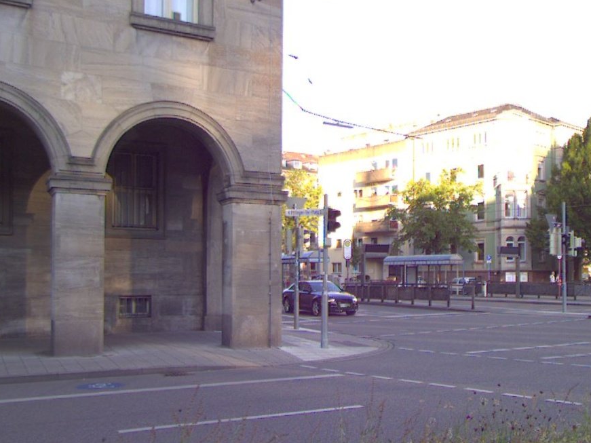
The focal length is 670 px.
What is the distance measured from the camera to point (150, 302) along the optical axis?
57.5 ft

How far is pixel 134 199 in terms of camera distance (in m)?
17.8

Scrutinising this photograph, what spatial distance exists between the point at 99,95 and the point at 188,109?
1.81m

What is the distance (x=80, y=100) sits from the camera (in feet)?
45.0

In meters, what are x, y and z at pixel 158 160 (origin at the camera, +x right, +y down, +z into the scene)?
(-3.52, -1.51, 17.82)

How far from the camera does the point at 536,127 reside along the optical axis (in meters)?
64.7

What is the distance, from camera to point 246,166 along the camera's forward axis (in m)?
15.2

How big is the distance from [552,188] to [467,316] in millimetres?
36219

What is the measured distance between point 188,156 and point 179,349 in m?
6.19

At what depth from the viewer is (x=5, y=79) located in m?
13.2

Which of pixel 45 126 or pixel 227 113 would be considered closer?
pixel 45 126

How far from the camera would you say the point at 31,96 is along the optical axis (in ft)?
43.8

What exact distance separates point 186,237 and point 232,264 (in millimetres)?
3537

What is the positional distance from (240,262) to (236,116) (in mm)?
3142

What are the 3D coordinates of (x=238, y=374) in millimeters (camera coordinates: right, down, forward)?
(-938, 2476, 11189)

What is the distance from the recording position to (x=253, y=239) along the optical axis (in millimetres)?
15177

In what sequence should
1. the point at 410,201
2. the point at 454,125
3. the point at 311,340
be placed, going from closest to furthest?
the point at 311,340 < the point at 410,201 < the point at 454,125

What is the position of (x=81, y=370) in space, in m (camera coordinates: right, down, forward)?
(-3.68, 2.47, 11.72)

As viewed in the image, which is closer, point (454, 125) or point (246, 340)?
point (246, 340)

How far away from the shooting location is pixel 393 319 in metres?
23.5

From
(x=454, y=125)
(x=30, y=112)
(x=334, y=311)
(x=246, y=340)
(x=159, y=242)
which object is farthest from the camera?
(x=454, y=125)

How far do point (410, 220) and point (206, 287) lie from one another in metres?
46.0

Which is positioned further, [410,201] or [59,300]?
[410,201]
